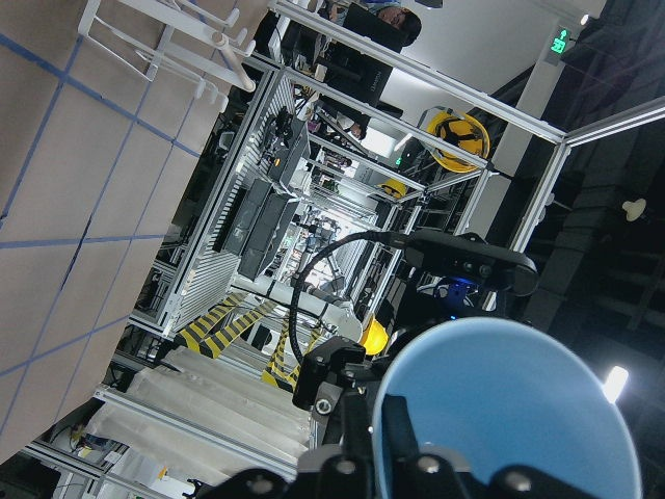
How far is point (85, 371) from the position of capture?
3.902 ft

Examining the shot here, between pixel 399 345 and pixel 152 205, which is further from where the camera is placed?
pixel 152 205

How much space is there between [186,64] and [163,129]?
14.0cm

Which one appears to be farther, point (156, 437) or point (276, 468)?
point (156, 437)

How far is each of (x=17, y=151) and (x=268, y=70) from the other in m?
1.35

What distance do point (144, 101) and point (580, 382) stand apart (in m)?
0.89

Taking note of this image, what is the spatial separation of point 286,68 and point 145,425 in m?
1.73

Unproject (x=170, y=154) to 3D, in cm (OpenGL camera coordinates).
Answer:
(-37.7, 22.3, -110.6)

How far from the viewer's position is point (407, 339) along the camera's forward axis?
30.1 cm

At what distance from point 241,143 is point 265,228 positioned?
15.39 inches

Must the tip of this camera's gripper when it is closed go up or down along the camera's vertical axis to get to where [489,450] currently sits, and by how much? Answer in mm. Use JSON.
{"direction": "down", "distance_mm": 22}

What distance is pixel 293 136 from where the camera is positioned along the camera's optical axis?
236.8cm

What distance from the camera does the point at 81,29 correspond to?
23.73 inches

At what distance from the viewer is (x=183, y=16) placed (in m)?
0.60

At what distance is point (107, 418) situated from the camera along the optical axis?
2.24 metres

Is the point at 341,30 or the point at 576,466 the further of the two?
the point at 341,30

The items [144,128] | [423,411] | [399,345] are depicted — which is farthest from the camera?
[144,128]

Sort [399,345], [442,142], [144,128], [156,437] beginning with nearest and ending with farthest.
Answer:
[399,345] < [144,128] < [442,142] < [156,437]

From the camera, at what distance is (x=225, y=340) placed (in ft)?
6.95

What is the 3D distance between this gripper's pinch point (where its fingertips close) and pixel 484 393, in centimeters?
5.2

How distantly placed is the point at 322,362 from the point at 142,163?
859mm

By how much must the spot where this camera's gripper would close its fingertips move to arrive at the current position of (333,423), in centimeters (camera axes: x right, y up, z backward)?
(-1.4, -1.9, -5.4)

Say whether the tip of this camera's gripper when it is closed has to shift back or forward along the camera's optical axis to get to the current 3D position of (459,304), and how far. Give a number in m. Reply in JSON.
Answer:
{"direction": "forward", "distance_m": 0.169}

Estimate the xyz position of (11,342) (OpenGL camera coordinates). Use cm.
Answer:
(-52.9, -14.9, -78.6)

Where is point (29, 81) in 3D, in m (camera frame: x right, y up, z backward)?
(-0.359, 0.199, -0.563)

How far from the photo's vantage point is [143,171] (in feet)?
3.29

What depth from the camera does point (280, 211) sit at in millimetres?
2079
